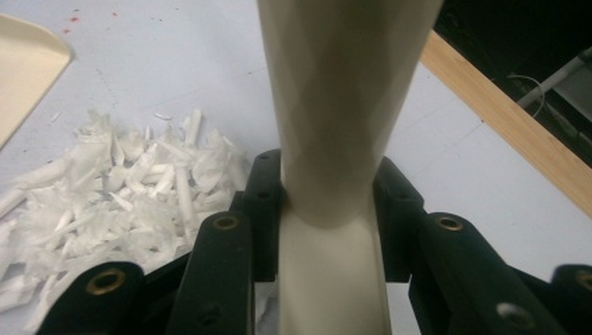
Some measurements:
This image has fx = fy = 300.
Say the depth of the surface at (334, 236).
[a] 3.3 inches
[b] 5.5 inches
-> a
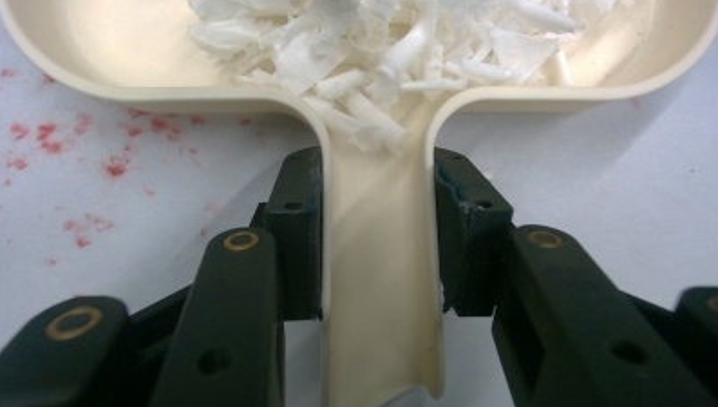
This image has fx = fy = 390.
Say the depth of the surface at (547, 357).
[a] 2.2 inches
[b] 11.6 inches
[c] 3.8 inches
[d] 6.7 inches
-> a
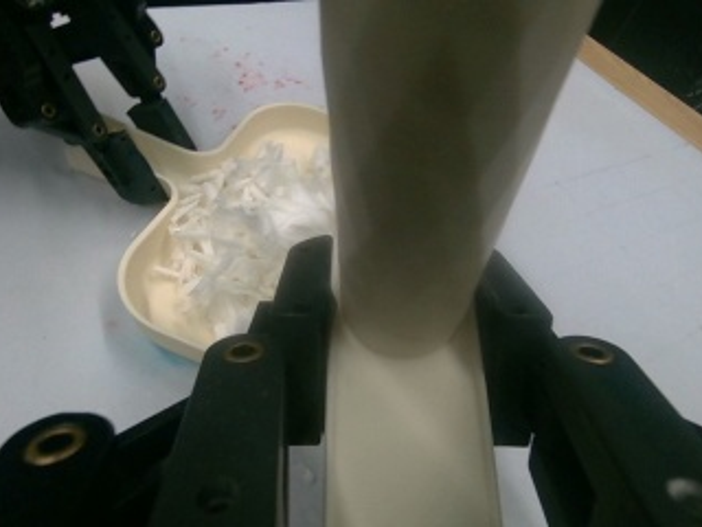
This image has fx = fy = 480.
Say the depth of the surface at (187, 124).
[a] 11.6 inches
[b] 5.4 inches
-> a
